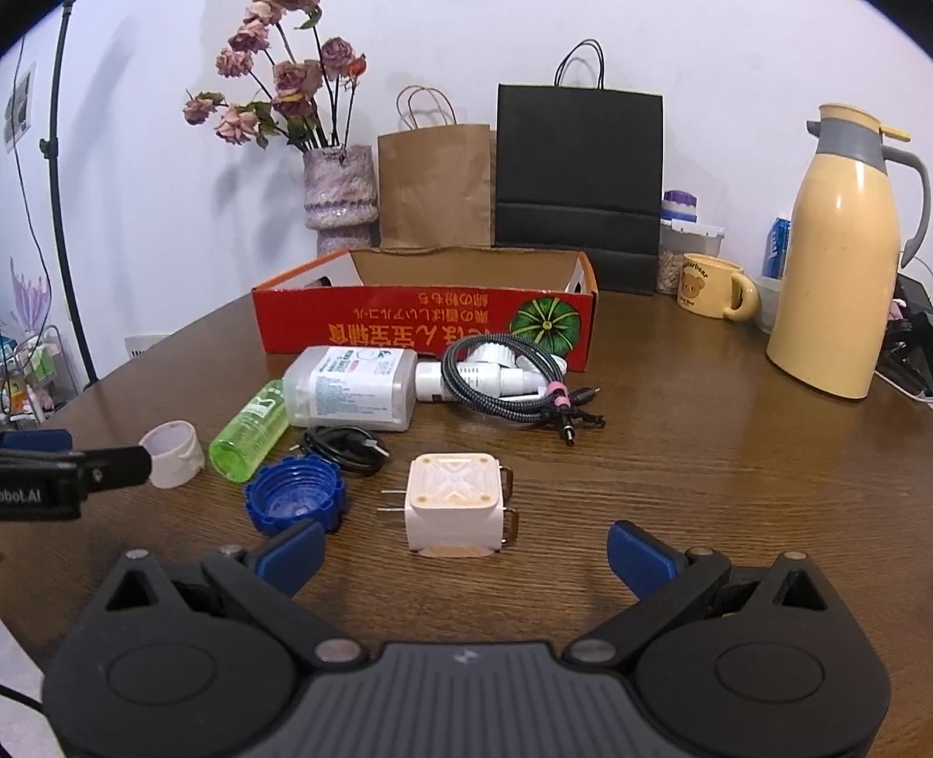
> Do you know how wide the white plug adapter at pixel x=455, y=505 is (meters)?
0.042 m
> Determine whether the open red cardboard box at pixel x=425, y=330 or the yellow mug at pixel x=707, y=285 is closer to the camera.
the open red cardboard box
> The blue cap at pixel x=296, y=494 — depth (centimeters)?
21.9 cm
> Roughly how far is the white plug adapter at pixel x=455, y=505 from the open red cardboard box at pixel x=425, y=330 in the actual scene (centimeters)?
22.3 cm
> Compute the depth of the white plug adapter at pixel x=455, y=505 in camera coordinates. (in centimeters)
18.0 cm
